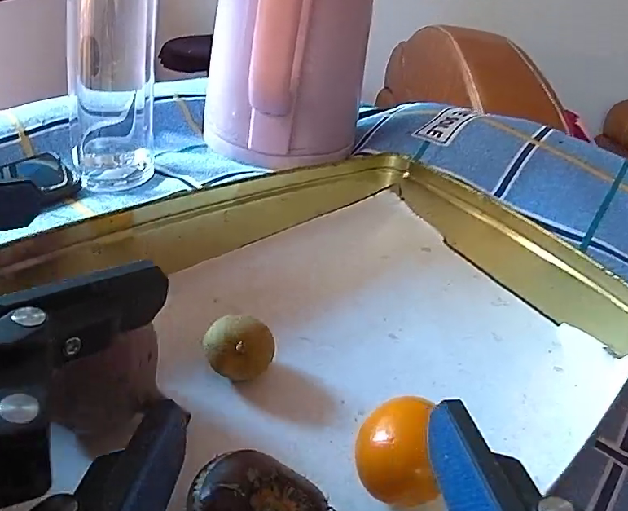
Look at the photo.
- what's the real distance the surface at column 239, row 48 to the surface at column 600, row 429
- The distance is about 34.9 centimeters.
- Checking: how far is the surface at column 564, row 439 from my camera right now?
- About 18.5 centimeters from the camera.
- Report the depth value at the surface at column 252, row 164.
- Close to 39.8 centimeters.
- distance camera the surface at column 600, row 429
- Approximately 20.0 centimeters.
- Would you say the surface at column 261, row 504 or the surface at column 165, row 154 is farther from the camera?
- That's the surface at column 165, row 154.
